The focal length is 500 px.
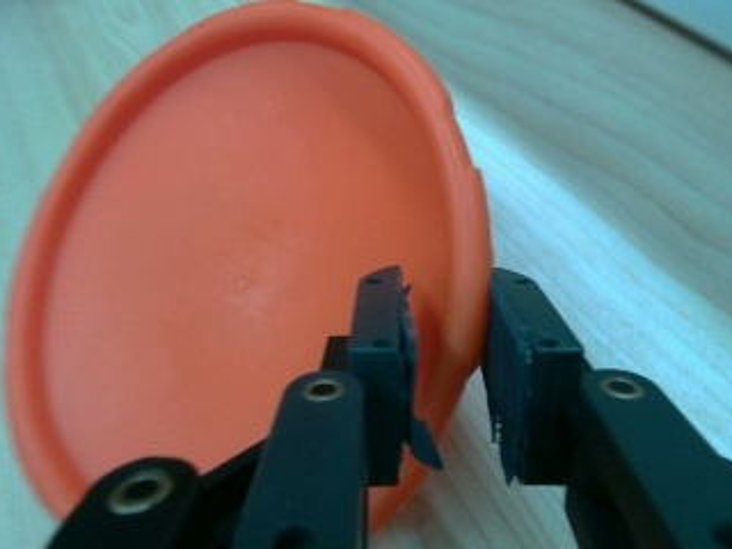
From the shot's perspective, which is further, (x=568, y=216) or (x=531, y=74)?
(x=531, y=74)

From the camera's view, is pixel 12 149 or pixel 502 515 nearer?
pixel 502 515

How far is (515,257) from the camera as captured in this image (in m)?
0.149

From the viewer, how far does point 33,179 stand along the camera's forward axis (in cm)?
21.6

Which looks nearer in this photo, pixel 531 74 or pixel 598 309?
pixel 598 309

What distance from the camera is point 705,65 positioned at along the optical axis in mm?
169

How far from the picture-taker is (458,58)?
199mm

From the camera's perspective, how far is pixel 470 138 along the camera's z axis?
0.578 ft

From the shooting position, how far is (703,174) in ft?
0.486

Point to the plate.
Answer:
[229, 284]

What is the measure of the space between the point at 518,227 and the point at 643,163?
48 millimetres

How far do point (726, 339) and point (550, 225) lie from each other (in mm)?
57

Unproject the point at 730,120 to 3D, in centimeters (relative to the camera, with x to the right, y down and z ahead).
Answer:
(12.2, -5.2, 15.6)

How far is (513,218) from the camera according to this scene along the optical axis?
0.156m

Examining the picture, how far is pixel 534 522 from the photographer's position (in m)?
0.114

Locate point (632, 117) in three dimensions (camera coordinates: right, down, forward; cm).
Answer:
(9.3, -5.5, 16.5)

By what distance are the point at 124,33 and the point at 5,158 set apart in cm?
8.6

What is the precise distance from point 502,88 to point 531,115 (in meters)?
0.019
